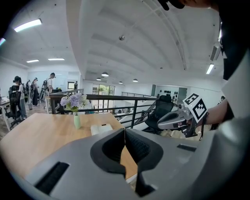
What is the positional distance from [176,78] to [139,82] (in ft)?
12.008

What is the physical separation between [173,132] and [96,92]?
6.880 meters

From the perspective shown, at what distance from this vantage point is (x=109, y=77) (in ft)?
20.054

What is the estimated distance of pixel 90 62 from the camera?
377.0 cm

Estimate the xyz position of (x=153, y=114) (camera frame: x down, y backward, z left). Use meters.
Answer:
(0.442, -1.704, -0.877)

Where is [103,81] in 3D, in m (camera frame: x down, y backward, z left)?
(-2.139, -6.280, 2.391)

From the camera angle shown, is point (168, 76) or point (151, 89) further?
point (151, 89)

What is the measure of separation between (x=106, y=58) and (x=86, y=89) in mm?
3839

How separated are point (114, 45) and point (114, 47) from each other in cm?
12.1

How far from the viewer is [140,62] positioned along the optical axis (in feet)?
13.156

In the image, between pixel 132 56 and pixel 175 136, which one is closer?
pixel 175 136

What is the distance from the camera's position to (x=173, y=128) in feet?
0.555

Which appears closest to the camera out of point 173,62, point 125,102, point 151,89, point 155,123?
point 155,123

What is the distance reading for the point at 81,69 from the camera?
3.071 metres

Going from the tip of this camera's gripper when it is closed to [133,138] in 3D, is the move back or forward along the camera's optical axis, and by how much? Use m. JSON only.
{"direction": "back", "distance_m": 0.030}

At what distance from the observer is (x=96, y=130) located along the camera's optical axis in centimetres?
35.8

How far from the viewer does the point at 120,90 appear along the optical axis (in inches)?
278.07

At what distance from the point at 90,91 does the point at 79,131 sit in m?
6.438

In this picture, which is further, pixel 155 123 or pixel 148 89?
pixel 148 89

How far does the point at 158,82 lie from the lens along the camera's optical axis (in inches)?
200.53

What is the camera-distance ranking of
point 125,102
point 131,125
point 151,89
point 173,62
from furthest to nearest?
point 125,102, point 151,89, point 173,62, point 131,125

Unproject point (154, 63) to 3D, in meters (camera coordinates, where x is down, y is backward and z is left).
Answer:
(-2.773, -3.731, -2.268)

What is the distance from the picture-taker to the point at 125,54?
3.284 metres

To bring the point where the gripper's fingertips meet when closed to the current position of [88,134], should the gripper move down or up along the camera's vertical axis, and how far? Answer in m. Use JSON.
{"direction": "down", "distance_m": 0.221}

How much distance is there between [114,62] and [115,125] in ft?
15.569

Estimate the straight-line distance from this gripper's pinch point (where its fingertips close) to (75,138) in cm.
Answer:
47.5

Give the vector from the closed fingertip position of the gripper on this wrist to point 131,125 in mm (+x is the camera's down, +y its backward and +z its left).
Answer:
(633, -1371, -173)
